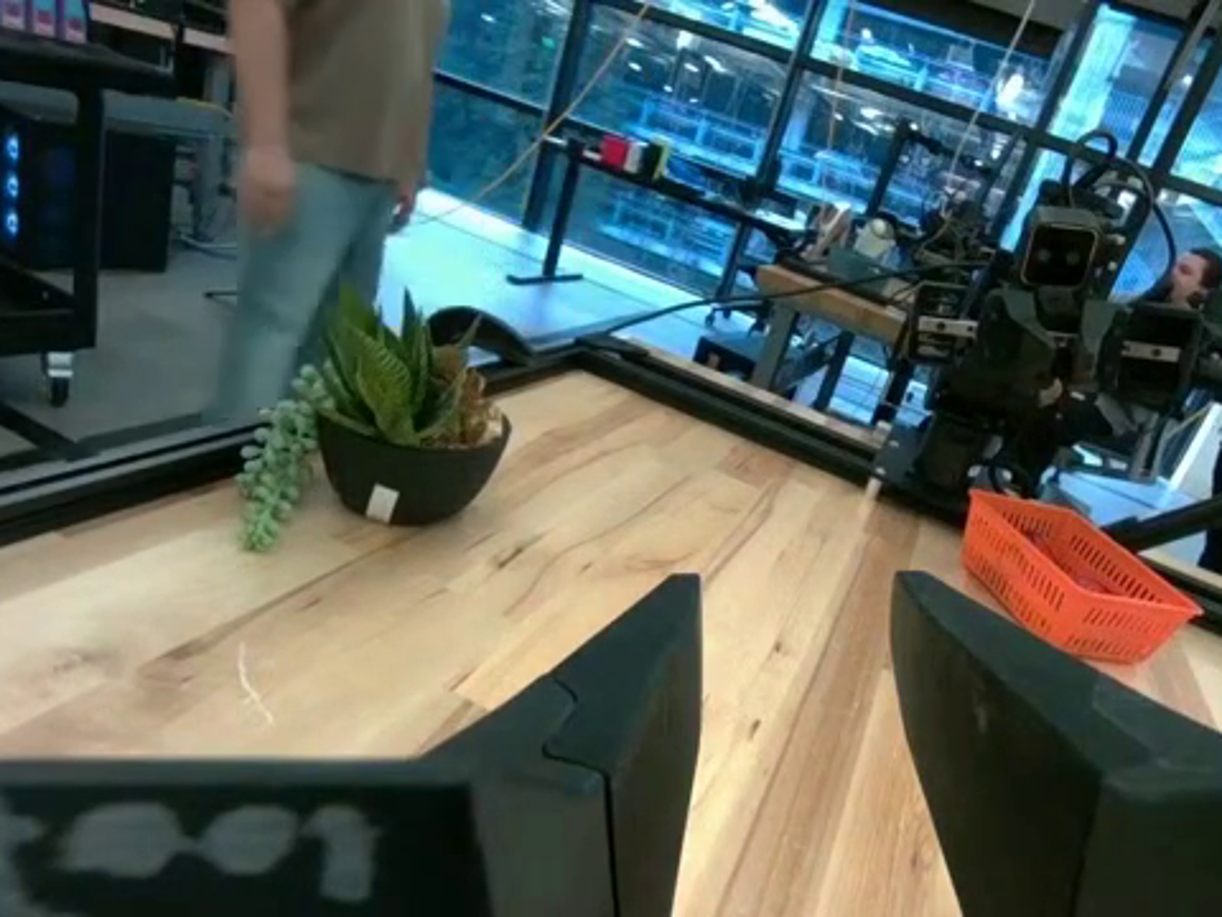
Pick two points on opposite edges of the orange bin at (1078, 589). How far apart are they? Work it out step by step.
Real size ~ 15.9 cm
Opposite edges: (971, 508), (1155, 648)
Size in the image = sqrt((1155 - 971)**2 + (648 - 508)**2) = 231 px
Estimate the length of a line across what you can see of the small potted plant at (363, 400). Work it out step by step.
Real size ~ 12.0 cm
Opposite edges: (346, 291), (382, 520)
Size in the image = sqrt((382 - 346)**2 + (520 - 291)**2) = 232 px
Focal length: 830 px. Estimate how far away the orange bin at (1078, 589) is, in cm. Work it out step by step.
Distance = focal length * real size / size in the image = 830 * 15.9 / 231 = 57.1 cm
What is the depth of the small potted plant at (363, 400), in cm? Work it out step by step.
Distance = focal length * real size / size in the image = 830 * 12.0 / 232 = 42.9 cm
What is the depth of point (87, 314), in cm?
207.0
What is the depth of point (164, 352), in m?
2.495
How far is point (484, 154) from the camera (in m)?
4.302
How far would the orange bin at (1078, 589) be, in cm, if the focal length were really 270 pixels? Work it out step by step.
Distance = focal length * real size / size in the image = 270 * 15.9 / 231 = 18.6 cm
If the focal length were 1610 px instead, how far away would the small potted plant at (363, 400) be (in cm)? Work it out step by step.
Distance = focal length * real size / size in the image = 1610 * 12.0 / 232 = 83.3 cm
